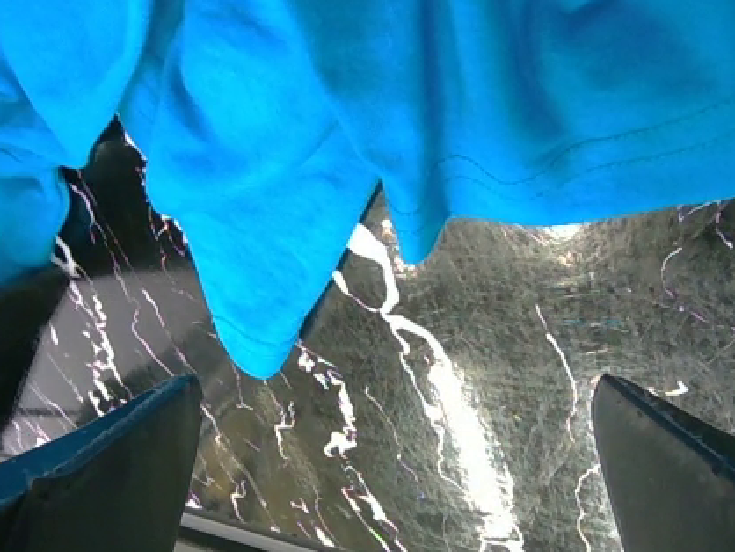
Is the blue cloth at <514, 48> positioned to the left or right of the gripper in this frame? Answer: right
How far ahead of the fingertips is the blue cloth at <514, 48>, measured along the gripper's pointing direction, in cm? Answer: 5
